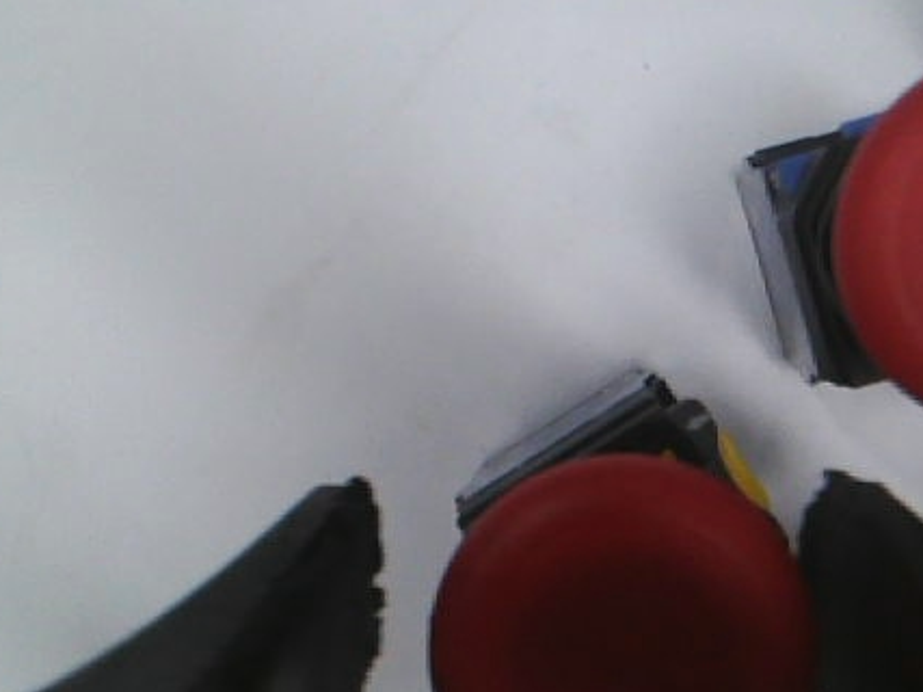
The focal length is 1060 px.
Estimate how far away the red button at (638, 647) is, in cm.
10.5
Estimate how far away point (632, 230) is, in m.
0.18
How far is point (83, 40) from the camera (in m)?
0.17
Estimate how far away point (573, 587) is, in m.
0.10
